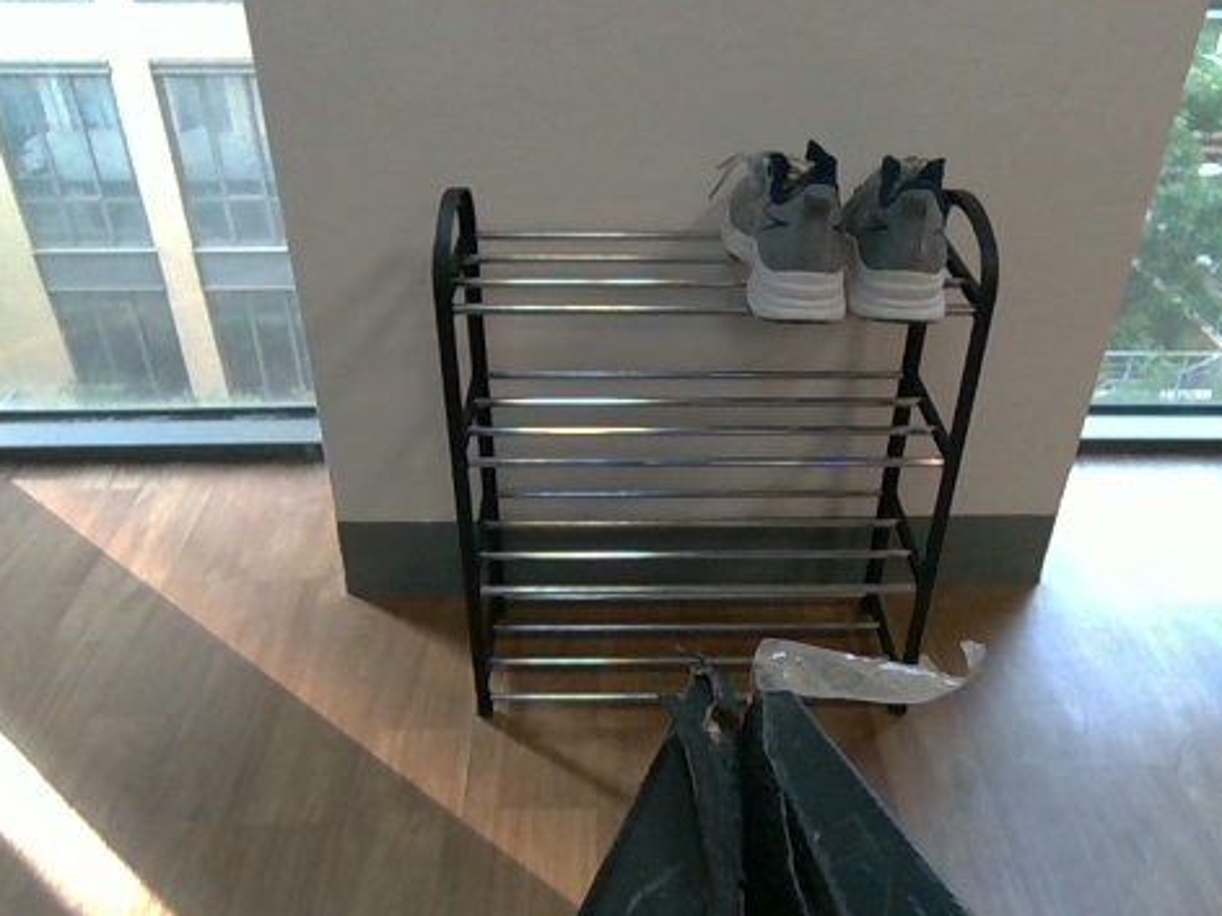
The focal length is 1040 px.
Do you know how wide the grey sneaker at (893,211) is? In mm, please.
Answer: about 73 mm
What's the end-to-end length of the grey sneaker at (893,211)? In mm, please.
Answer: about 125 mm
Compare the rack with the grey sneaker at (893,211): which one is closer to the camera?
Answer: the grey sneaker
